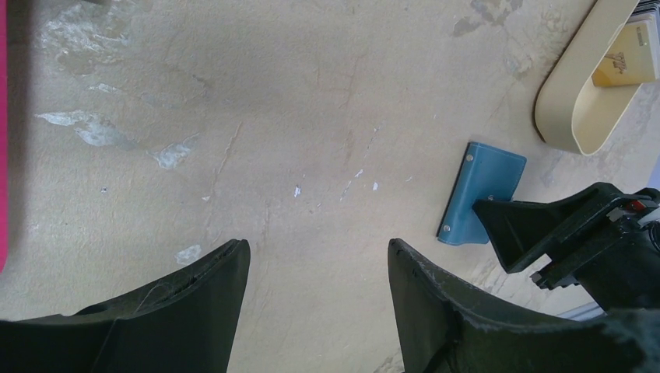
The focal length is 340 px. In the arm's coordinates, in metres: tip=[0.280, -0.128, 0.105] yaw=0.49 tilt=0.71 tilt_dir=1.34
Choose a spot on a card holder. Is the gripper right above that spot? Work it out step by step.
Card holder: pixel (479, 191)
Where the gripper would land: (252, 188)
Offset right in the picture ≈ 0.221 m
Offset up in the picture ≈ -0.034 m
Picture right, in the arm's axes = (cos(yaw), sin(yaw)) = (cos(0.49), sin(0.49)) = (0.882, 0.471)
Picture up, in the arm's axes = (-sin(yaw), cos(yaw)) = (-0.471, 0.882)
Move = offset right × picture right + offset up × picture up = 0.221 × (0.882, 0.471) + (-0.034) × (-0.471, 0.882) = (0.211, 0.074) m
Goal = tip + move = (0.280, -0.128) + (0.211, 0.074) = (0.491, -0.054) m
Length of the move = √(0.211² + 0.074²) = 0.224 m
Lined up (within 0.02 m)? 0.224 ≥ 0.02, so no
